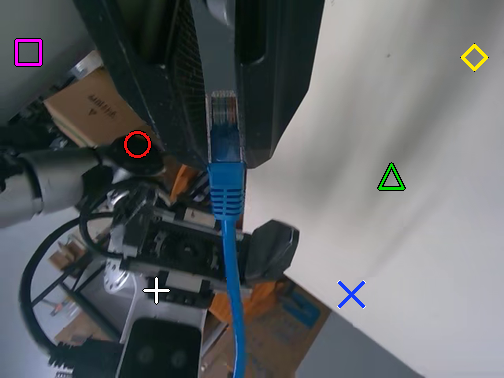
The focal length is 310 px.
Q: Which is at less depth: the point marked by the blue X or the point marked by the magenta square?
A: For the point marked by the blue X versus the point marked by the magenta square, closer to the camera is the point marked by the magenta square.
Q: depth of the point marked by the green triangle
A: Relative to the camera, the point marked by the green triangle sits at a depth of 0.280 m.
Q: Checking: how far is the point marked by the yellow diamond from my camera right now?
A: By my estimate, the point marked by the yellow diamond is 0.178 m from the camera.
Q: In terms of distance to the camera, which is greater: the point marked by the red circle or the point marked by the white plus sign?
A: Ranking the point marked by the red circle and the point marked by the white plus sign by depth, the farther comes out as the point marked by the red circle.
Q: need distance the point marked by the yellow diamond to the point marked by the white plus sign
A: Measured in 3D, the distance from the point marked by the yellow diamond to the point marked by the white plus sign is 0.223 m.
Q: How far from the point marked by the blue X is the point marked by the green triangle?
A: The real-world distance between the point marked by the green triangle and the point marked by the blue X is approximately 0.284 m.
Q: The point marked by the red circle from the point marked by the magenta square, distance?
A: distance from the point marked by the red circle to the point marked by the magenta square is roughly 0.150 m
